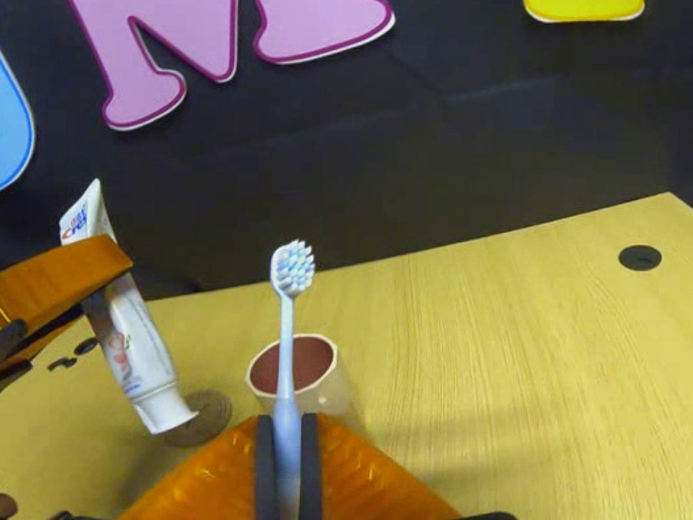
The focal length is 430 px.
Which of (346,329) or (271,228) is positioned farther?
(271,228)

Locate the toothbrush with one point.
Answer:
(287,344)

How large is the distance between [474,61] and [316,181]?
24.8cm

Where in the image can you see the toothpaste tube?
(129,344)

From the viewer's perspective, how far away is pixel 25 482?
32.6 cm

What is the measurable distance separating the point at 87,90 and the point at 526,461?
622 millimetres

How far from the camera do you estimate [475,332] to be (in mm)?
402

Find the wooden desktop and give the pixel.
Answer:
(621, 408)

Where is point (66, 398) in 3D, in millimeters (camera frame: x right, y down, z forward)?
(-399, 241, 488)

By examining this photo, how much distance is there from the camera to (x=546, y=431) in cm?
27.2

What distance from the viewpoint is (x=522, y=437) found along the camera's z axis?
276 millimetres

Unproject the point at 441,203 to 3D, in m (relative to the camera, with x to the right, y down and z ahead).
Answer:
(0.122, -0.079, 0.521)

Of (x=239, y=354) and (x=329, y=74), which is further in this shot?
(x=239, y=354)

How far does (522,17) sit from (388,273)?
39.5 centimetres

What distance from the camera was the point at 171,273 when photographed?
631 millimetres

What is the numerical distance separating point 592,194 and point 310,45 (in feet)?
1.349

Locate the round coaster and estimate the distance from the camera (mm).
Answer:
(207, 419), 396 mm

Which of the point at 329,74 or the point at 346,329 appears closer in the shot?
the point at 329,74

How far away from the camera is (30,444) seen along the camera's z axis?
396 millimetres

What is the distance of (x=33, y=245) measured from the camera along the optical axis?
554mm

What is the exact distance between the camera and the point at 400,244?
0.569m
